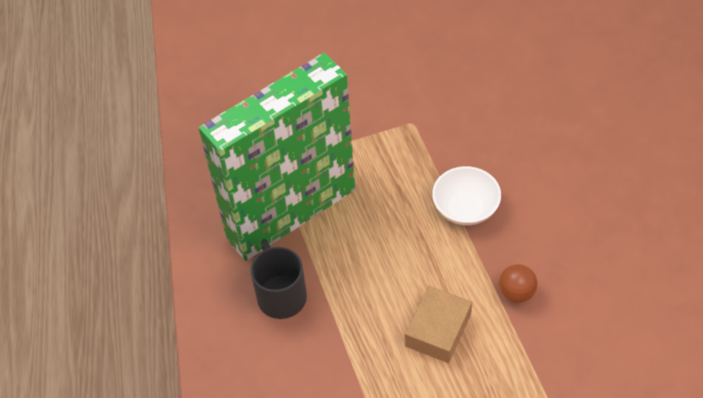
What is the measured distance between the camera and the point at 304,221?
1770 millimetres

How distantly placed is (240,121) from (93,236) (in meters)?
1.249

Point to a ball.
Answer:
[518, 283]

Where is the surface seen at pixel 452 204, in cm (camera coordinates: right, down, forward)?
(15.9, 0.9, 177.7)

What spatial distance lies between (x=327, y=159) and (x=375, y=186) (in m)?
0.146

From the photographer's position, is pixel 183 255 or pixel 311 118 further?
pixel 183 255

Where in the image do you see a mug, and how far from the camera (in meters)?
(278, 275), 1.716 meters

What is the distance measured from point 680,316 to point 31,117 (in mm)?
1844

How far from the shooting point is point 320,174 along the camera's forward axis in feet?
5.597

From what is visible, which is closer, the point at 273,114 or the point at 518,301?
the point at 273,114

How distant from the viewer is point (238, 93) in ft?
6.342

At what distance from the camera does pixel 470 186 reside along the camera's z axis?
1.787m

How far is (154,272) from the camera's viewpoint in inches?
102.83

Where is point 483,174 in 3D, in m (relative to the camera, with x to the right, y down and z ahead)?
(0.208, -0.038, 1.770)

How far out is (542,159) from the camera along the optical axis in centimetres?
182.4

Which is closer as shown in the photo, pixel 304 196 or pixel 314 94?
pixel 314 94

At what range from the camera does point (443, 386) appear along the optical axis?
63.13 inches

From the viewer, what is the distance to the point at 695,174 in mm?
1794

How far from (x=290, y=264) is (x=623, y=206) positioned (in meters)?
0.531
